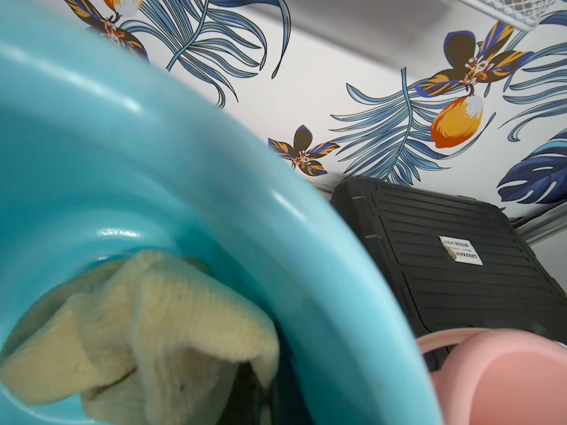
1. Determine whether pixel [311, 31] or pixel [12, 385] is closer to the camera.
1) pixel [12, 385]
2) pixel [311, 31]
1)
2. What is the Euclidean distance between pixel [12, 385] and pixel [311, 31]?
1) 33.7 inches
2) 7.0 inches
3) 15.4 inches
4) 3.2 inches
3)
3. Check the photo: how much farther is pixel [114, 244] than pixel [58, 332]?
0.9 inches
